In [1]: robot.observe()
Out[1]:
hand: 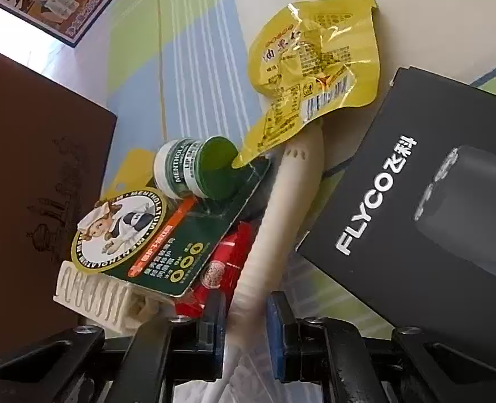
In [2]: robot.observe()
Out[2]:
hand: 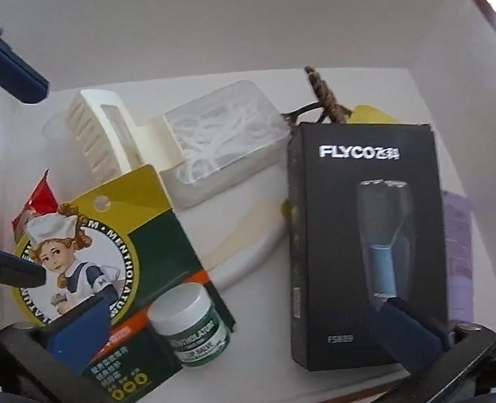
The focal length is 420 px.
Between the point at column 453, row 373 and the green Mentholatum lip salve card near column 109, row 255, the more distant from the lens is the green Mentholatum lip salve card near column 109, row 255.
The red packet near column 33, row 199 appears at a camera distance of 220 mm.
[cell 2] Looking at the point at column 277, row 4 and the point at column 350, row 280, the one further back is the point at column 277, row 4.
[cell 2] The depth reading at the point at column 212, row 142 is 265 mm.
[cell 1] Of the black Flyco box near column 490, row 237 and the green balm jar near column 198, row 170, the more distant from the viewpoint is the green balm jar.
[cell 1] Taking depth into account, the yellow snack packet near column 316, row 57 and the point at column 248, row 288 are 113 mm apart.
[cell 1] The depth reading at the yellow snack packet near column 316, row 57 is 193 mm.
